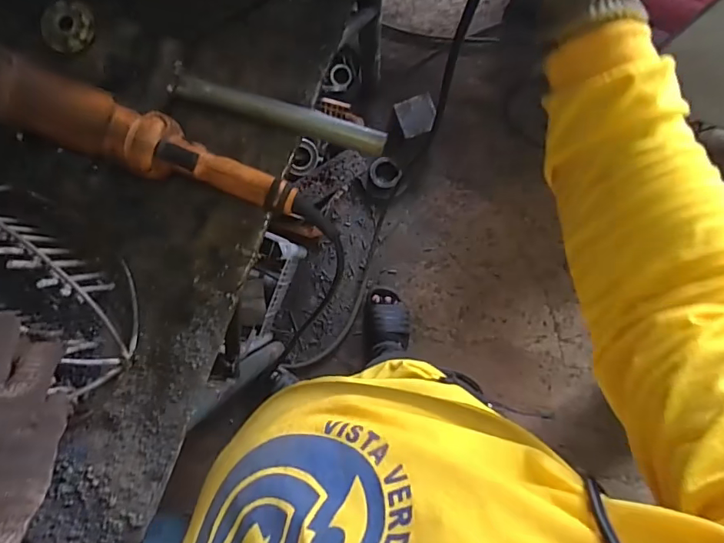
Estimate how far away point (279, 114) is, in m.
0.430
